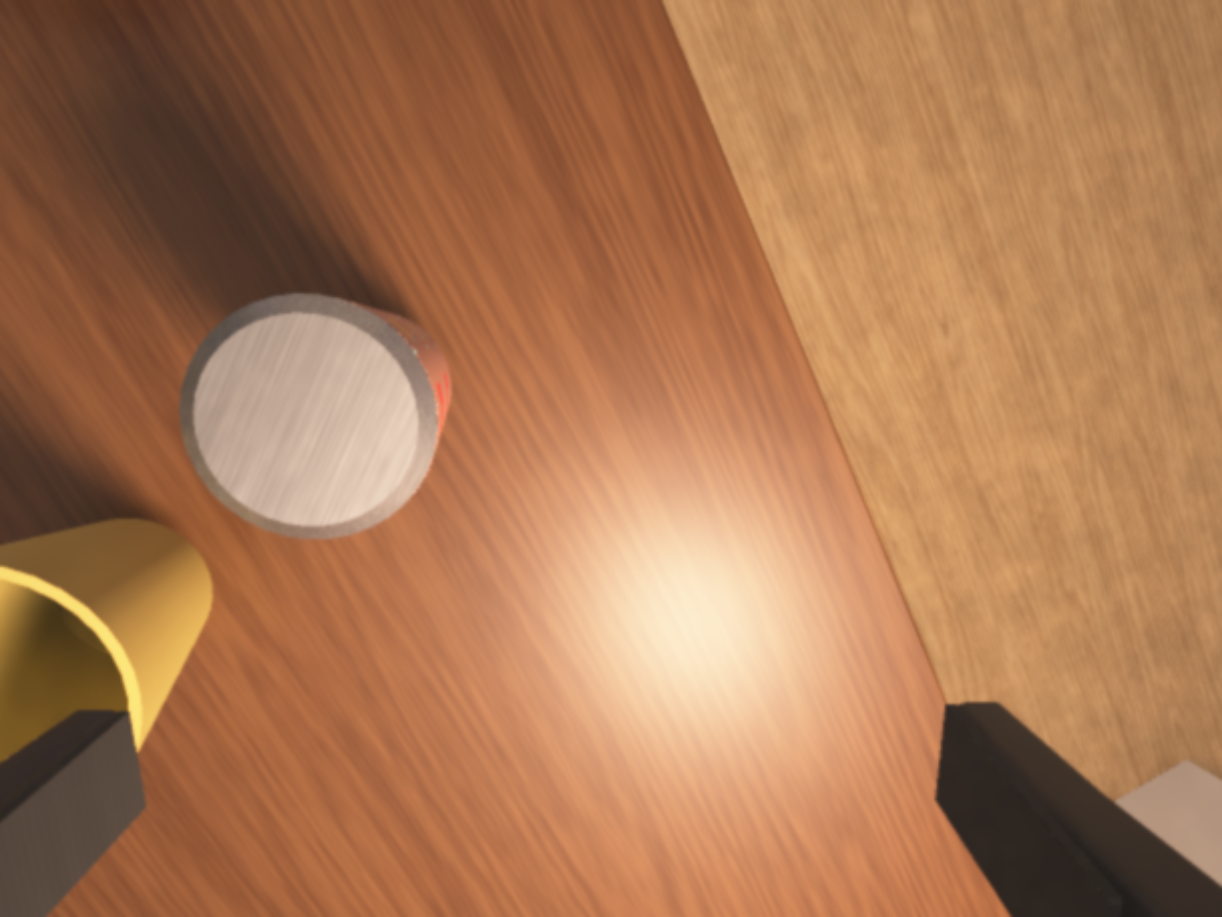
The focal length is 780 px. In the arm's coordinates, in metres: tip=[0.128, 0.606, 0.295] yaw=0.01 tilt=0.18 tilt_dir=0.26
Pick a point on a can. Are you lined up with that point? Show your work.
Can: at (314, 413)
Going straight down, the gripper lands at: (493, 479)
Error right in the picture ~ -0.040 m
Error up in the picture ~ 0.039 m
Picture right, in the arm's axes = (cos(yaw), sin(yaw)) = (cos(0.01), sin(0.01)) = (1.000, 0.010)
Picture up, in the arm's axes = (-sin(yaw), cos(yaw)) = (-0.010, 1.000)
Move = error right * picture right + error up * picture up = -0.040 * (1.000, 0.010) + 0.039 * (-0.010, 1.000) = (-0.040, 0.039) m
Target = tip + move = (0.128, 0.606) + (-0.040, 0.039) = (0.088, 0.645) m
Distance to move = sqrt((-0.040)**2 + 0.039**2) = 0.056 m
Lined up (within 0.02 m)? 0.056 >= 0.02, so no
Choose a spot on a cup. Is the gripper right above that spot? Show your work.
Cup: at (29, 648)
Going straight down, the gripper lands at: (493, 479)
Error right in the picture ~ -0.159 m
Error up in the picture ~ -0.048 m
Picture right, in the arm's axes = (cos(yaw), sin(yaw)) = (cos(0.01), sin(0.01)) = (1.000, 0.010)
Picture up, in the arm's axes = (-sin(yaw), cos(yaw)) = (-0.010, 1.000)
Move = error right * picture right + error up * picture up = -0.159 * (1.000, 0.010) + (-0.048) * (-0.010, 1.000) = (-0.159, -0.050) m
Target = tip + move = (0.128, 0.606) + (-0.159, -0.050) = (-0.031, 0.556) m
Distance to move = sqrt((-0.159)**2 + (-0.050)**2) = 0.167 m
Lined up (within 0.02 m)? 0.167 >= 0.02, so no
